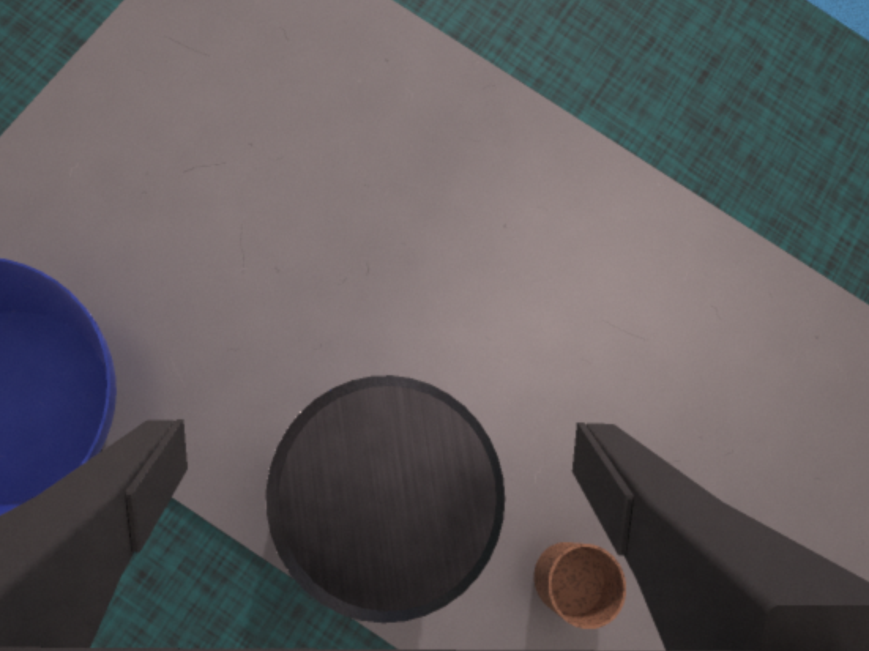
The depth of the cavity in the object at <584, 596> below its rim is 18 millimetres.
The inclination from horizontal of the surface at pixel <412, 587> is 0°.
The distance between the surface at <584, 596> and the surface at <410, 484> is 149 millimetres.
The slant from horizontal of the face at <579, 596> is 0°.
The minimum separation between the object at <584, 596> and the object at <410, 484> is 49 millimetres.
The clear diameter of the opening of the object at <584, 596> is 32 millimetres.
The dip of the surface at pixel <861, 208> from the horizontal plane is 0°.
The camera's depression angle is 74°.
